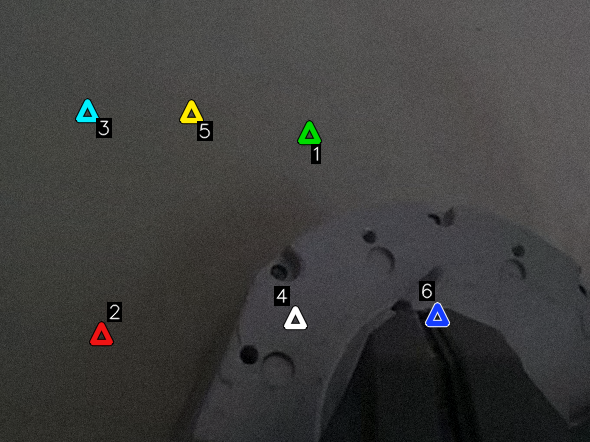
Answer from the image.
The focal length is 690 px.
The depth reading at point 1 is 184mm.
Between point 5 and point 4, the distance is 65mm.
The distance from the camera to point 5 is 161mm.
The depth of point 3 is 144mm.
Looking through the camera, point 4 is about 117mm away.
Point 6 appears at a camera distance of 96mm.
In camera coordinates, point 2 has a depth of 129mm.
